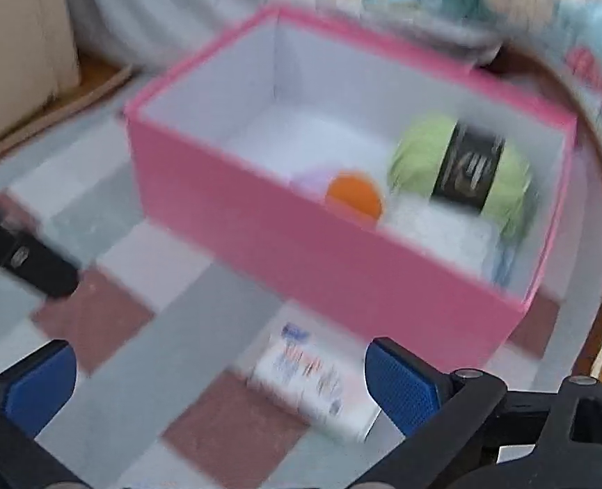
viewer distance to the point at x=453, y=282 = 26.9 cm
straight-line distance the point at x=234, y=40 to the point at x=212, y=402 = 28.6 cm
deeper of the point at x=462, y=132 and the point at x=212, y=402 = the point at x=462, y=132
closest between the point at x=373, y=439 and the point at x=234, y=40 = the point at x=373, y=439
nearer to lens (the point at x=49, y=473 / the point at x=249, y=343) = the point at x=49, y=473
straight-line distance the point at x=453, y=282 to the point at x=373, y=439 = 11.9 cm
